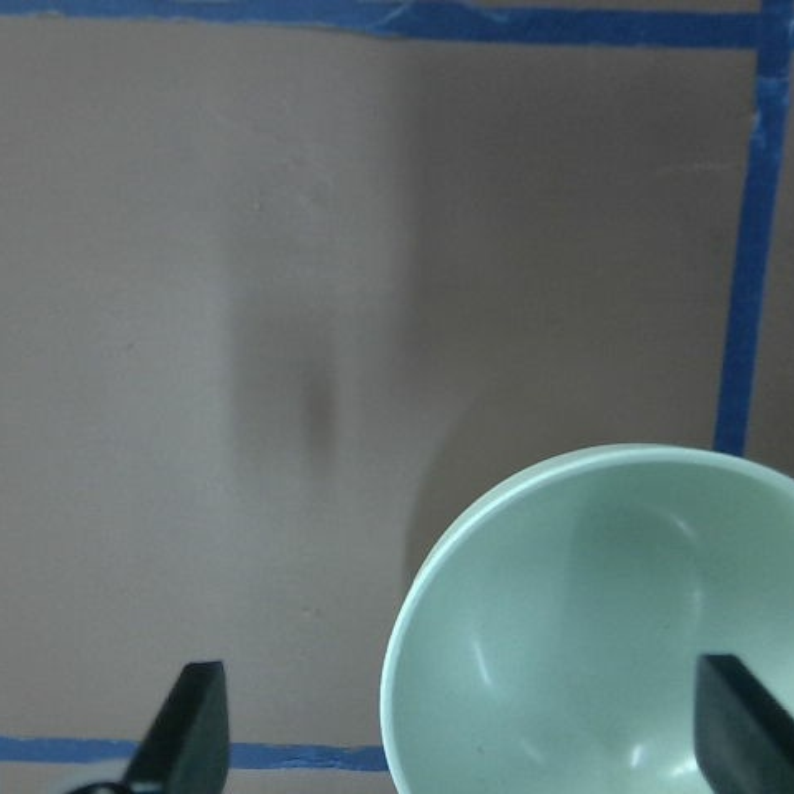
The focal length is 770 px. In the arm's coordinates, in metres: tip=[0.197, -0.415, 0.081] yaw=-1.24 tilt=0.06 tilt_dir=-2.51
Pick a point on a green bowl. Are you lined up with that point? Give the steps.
Green bowl: at (559, 616)
Where the gripper would land: (432, 535)
Offset right in the image ≈ 0.039 m
Offset up in the image ≈ -0.025 m
Image right, in the arm's axes = (cos(yaw), sin(yaw)) = (cos(-1.24), sin(-1.24)) = (0.325, -0.946)
Image up, in the arm's axes = (-sin(yaw), cos(yaw)) = (0.946, 0.325)
Move = offset right × image right + offset up × image up = 0.039 × (0.325, -0.946) + (-0.025) × (0.946, 0.325) = (-0.011, -0.045) m
New position = tip + move = (0.197, -0.415) + (-0.011, -0.045) = (0.186, -0.460) m
Distance to move = √((-0.011)² + (-0.045)²) = 0.046 m
Lined up (within 0.02 m)? 0.046 ≥ 0.02, so no
